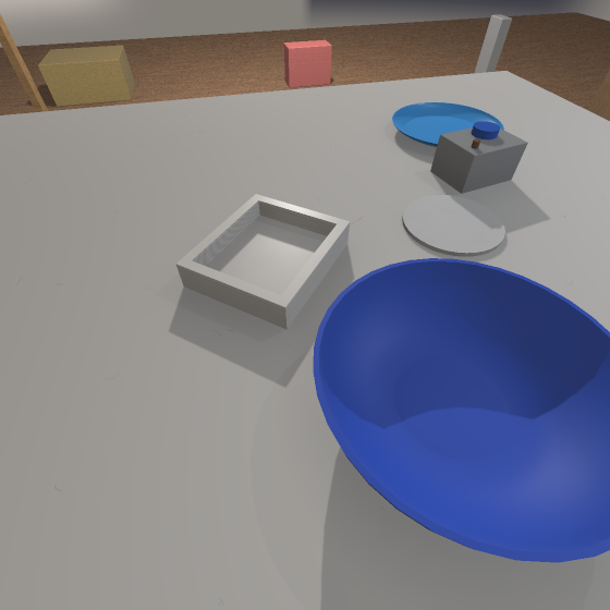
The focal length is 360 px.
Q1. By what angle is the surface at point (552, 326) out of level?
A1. 62 degrees.

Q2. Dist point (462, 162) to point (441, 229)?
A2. 3 inches.

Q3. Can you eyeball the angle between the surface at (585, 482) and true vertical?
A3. 41 degrees.

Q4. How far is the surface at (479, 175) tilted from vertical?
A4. 0 degrees.

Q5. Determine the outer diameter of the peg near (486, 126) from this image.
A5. 1 inch.

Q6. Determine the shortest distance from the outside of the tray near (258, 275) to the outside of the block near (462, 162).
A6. 6 inches.

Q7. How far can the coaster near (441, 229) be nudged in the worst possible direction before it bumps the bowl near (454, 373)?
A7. 3 inches.

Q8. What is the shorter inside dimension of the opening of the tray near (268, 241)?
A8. 3 inches.

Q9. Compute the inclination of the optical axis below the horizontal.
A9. 48 degrees.

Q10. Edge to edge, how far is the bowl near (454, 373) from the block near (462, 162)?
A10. 7 inches.

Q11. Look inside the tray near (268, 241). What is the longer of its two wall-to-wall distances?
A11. 4 inches.

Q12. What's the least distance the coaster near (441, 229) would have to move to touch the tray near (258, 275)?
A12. 2 inches.

